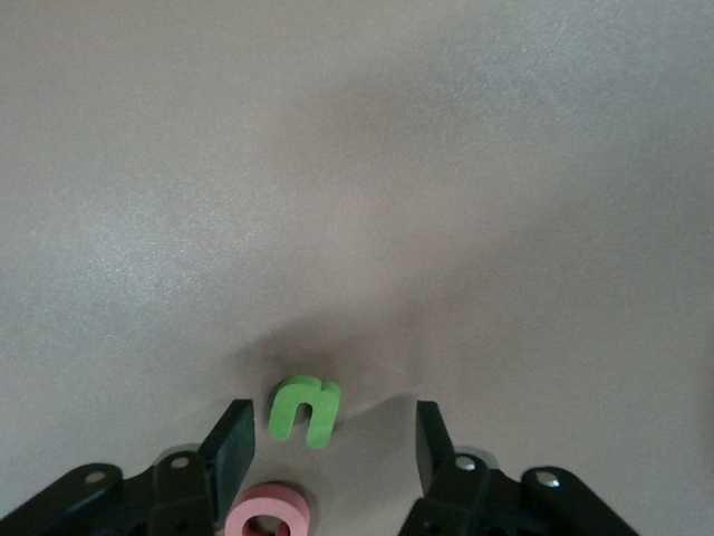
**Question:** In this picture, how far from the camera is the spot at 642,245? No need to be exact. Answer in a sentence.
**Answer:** Its depth is about 154 millimetres.

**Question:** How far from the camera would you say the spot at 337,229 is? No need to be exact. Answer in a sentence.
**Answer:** The depth is 152 millimetres.

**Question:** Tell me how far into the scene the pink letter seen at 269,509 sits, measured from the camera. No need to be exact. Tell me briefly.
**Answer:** Approximately 164 millimetres.

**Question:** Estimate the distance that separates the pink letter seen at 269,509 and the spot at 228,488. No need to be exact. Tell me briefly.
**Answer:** 44 millimetres

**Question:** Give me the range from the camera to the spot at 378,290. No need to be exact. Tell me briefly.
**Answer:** 156 millimetres.

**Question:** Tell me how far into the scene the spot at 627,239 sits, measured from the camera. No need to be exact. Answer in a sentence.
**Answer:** It's roughly 153 millimetres from the lens.

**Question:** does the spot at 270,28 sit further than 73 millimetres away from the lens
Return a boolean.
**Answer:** true

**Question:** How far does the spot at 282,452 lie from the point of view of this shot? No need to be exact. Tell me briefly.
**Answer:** Depth: 169 millimetres.

